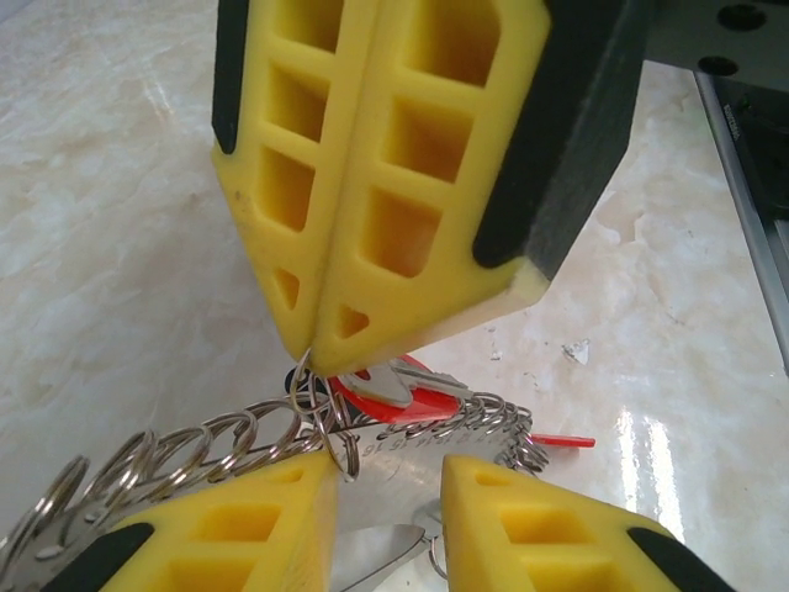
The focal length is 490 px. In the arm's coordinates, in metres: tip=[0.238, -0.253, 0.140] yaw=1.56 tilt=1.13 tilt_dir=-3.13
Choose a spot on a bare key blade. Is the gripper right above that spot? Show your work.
Bare key blade: at (377, 554)
Going straight down, the gripper lands at: (396, 529)
Gap right in the picture ≈ -0.010 m
Gap up in the picture ≈ 0.011 m, after correcting for the viewing angle (in raw pixels, the point is below the landing spot)
Picture right, in the arm's axes = (cos(yaw), sin(yaw)) = (cos(1.56), sin(1.56)) = (0.011, 1.000)
Picture up, in the arm's axes = (-sin(yaw), cos(yaw)) = (-1.000, 0.011)
Move = gap right * picture right + gap up * picture up = -0.010 * (0.011, 1.000) + 0.011 * (-1.000, 0.011) = (-0.011, -0.010) m
Target = tip + move = (0.238, -0.253) + (-0.011, -0.010) = (0.227, -0.263) m
Length of the move = sqrt((-0.011)^2 + (-0.010)^2) = 0.015 m
Lined up (within 0.02 m)? 0.015 < 0.02, so yes
